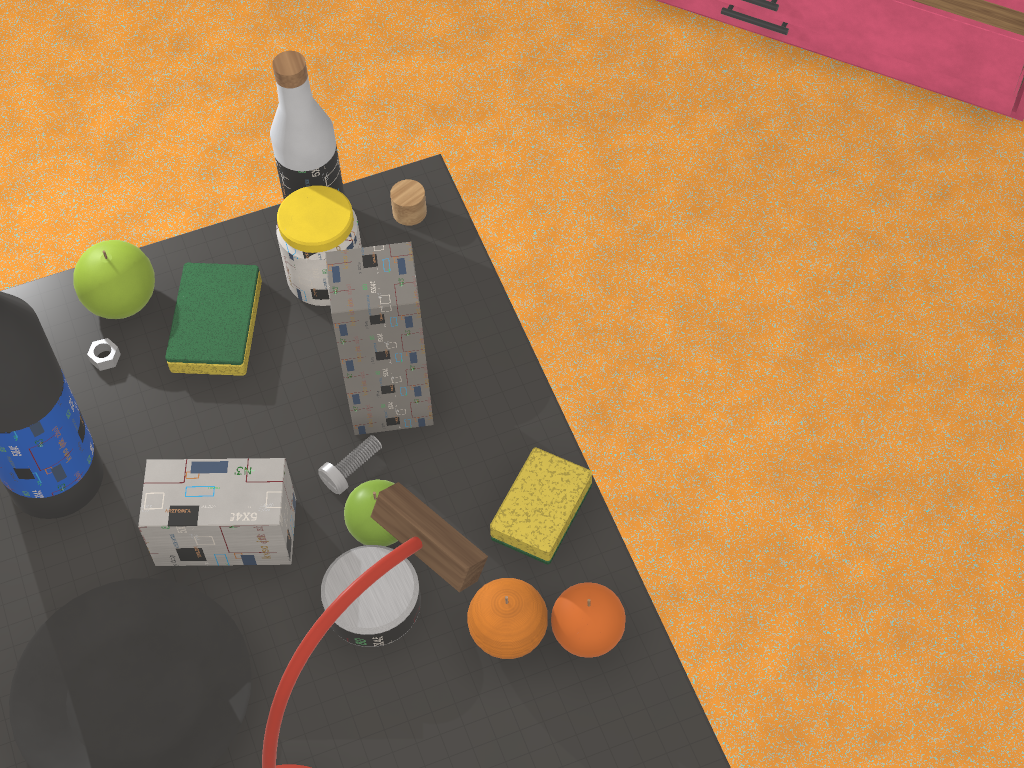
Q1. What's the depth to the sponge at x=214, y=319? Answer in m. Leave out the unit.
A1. 1.65

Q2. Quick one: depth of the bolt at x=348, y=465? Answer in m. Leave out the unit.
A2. 1.57

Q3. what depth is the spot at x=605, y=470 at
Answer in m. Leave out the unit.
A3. 2.36

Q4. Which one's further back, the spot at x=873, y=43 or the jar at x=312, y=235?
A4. spot at x=873, y=43

